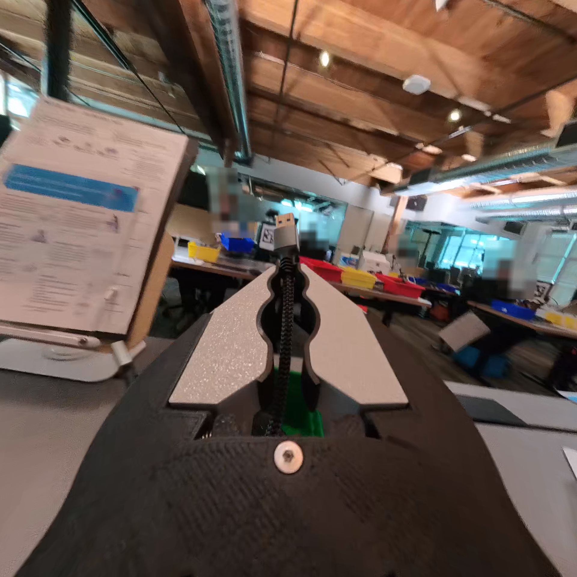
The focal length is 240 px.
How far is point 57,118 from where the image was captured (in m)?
0.472

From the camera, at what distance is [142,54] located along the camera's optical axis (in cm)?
422.9

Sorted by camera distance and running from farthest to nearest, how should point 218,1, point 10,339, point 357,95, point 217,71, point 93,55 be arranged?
1. point 93,55
2. point 357,95
3. point 217,71
4. point 218,1
5. point 10,339

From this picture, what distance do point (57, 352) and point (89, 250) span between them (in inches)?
8.72

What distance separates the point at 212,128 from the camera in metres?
4.537

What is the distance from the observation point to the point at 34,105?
468 mm

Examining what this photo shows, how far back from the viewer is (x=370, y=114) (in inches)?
154.74

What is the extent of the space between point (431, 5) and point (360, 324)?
3.790 m

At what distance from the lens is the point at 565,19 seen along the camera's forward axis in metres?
2.186

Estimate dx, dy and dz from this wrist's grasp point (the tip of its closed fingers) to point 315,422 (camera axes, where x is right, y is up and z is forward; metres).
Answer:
(0.042, -0.220, 0.218)

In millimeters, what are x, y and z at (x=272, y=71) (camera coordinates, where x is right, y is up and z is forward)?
(-242, 3266, 3641)

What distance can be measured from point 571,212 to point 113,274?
25.318 ft

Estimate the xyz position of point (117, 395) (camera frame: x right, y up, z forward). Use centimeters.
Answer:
(-29.5, -18.3, 41.7)

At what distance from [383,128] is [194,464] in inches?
199.06

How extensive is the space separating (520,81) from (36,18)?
23.563 feet

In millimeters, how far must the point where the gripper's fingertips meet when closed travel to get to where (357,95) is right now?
4899

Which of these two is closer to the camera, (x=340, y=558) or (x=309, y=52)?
(x=340, y=558)

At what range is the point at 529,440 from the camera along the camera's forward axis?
1.887ft

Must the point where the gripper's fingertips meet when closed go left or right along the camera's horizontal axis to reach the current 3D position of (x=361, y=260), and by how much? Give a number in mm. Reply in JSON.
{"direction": "right", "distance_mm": 722}

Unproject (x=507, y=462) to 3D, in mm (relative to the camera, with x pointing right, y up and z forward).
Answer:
(438, -349, 485)

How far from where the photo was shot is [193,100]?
3.458 metres

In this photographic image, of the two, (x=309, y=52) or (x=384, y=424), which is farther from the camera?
(x=309, y=52)

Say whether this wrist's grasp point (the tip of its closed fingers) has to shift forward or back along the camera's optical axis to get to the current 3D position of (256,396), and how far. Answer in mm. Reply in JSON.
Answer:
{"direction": "back", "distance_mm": 82}

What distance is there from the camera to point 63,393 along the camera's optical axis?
394mm

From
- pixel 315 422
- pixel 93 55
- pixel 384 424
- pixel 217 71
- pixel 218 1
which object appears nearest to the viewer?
pixel 384 424

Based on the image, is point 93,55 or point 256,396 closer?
point 256,396

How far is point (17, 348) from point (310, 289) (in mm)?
648
